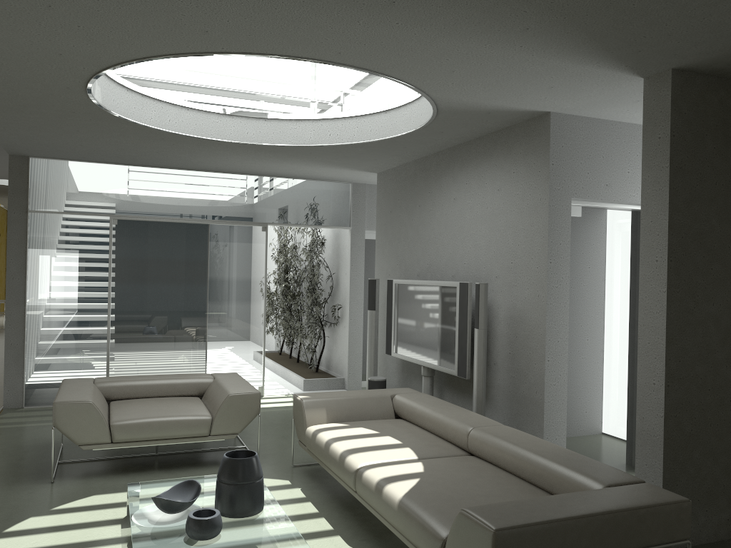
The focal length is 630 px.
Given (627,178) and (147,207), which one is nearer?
(627,178)

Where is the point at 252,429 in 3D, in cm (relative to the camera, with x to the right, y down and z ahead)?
(-108, 149, 606)

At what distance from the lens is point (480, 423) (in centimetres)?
402

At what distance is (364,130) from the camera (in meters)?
5.64

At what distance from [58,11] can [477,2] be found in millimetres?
1916

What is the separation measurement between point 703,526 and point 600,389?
138cm

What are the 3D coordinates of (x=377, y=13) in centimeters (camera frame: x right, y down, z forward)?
(5, -118, 287)

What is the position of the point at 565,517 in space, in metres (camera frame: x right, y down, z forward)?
(0.78, 0.96, 2.49)

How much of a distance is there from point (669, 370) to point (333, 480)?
7.96 ft

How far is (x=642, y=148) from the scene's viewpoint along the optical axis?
3711 millimetres

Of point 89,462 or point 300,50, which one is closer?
point 300,50

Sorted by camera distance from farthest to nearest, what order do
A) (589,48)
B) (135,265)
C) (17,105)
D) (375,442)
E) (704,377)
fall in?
(135,265)
(17,105)
(375,442)
(704,377)
(589,48)

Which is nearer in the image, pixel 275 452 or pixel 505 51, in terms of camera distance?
pixel 505 51

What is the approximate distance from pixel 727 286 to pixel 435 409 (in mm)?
1975

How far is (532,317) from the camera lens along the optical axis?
4.64m

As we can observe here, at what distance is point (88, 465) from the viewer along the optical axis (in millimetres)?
4853

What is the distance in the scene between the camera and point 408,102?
5202mm

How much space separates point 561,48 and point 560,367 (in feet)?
7.45

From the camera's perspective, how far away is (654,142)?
3.63m

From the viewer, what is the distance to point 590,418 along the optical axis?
4.87 m

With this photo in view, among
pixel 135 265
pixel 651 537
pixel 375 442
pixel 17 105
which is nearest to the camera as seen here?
pixel 651 537

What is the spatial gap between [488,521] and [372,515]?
1.70m

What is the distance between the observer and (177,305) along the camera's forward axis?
735cm
